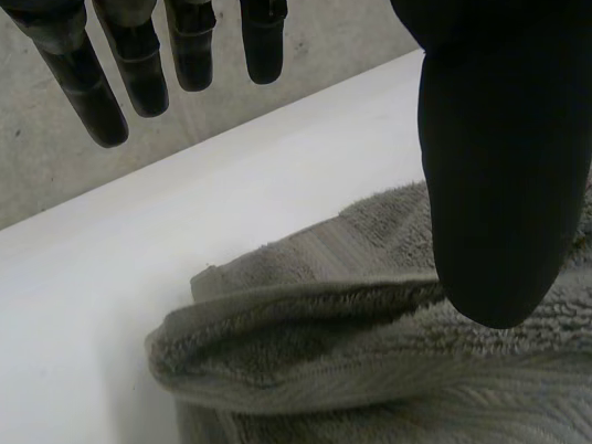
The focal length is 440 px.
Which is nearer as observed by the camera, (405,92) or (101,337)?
(101,337)

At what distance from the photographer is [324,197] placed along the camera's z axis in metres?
0.340

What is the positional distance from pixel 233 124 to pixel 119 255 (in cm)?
35.8

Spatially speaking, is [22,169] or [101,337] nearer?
[101,337]

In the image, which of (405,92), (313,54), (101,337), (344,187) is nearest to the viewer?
(101,337)

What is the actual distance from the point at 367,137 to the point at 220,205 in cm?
16.2

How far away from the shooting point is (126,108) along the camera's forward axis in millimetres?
576

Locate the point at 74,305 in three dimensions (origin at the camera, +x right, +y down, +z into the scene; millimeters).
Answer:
(-159, 60, 302)

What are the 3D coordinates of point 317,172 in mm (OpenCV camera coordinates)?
(19, -44, 390)

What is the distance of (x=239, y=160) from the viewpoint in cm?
49.4

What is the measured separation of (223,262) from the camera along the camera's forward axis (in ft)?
0.966

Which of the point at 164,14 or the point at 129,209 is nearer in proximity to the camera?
the point at 129,209

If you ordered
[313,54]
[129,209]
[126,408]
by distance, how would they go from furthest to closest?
[313,54] → [129,209] → [126,408]

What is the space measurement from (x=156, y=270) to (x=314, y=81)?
500 mm

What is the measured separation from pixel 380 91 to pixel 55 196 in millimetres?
455

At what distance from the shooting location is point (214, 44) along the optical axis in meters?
0.616

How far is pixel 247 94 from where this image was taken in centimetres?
66.2

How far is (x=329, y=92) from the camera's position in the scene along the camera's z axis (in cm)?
68.8

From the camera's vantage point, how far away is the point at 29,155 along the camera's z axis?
531 mm

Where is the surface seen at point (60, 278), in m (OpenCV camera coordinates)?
(-0.196, 0.047, 0.349)

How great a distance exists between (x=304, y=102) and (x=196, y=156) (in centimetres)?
20.2

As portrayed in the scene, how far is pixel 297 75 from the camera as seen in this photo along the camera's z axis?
698 millimetres

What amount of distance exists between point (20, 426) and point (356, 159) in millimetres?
308
